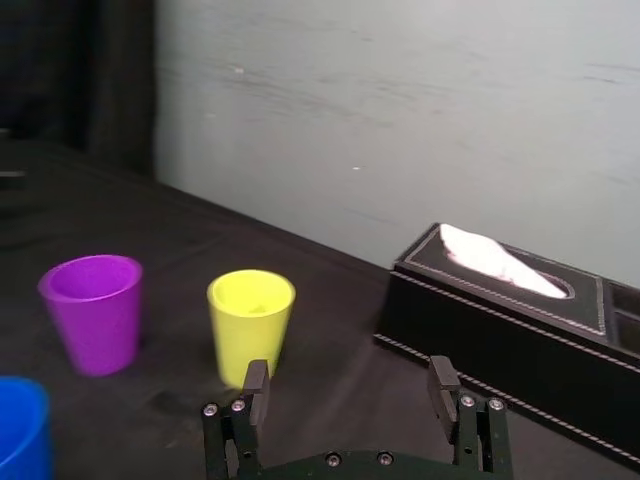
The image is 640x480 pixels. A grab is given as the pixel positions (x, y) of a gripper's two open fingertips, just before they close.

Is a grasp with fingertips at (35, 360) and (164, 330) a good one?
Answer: No

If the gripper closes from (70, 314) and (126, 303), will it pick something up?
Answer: No

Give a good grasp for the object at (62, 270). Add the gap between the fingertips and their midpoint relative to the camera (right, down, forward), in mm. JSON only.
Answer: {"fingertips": [[34, 321], [156, 297]], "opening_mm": 85, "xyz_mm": [-178, 49, 309]}

